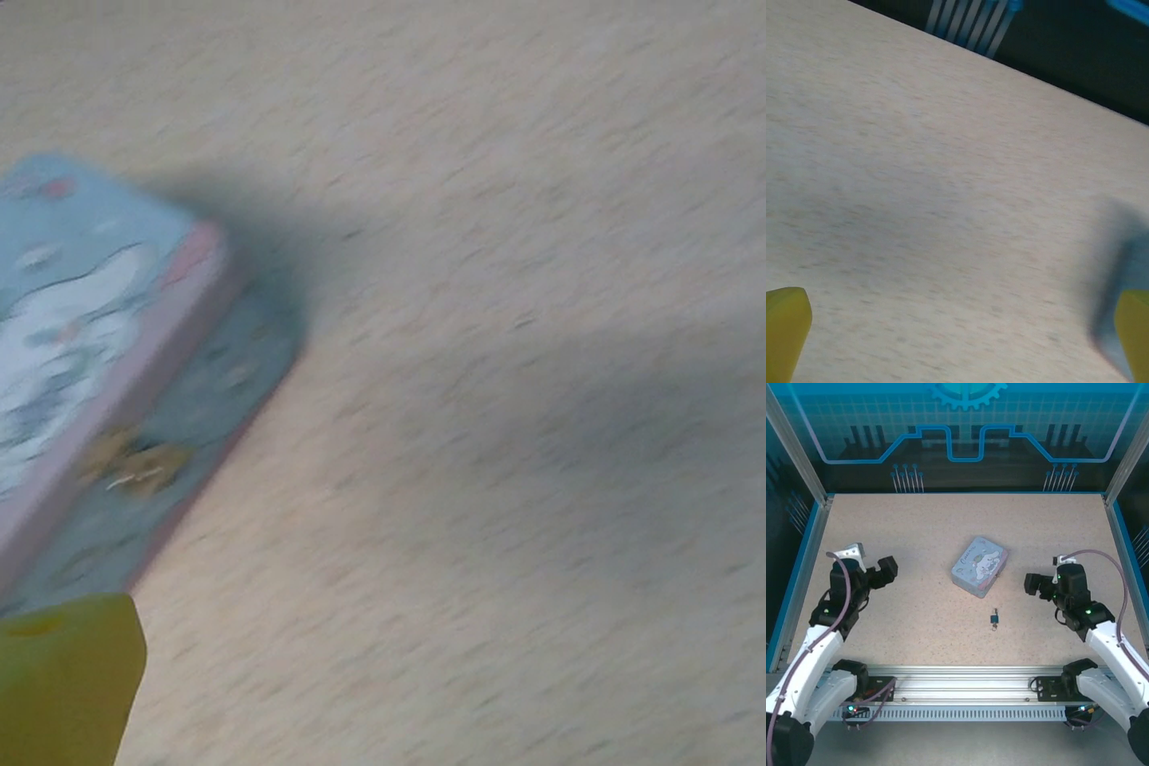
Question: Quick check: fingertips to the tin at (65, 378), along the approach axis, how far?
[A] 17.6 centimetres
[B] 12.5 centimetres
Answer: B

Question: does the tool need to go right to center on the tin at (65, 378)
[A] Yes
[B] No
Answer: B

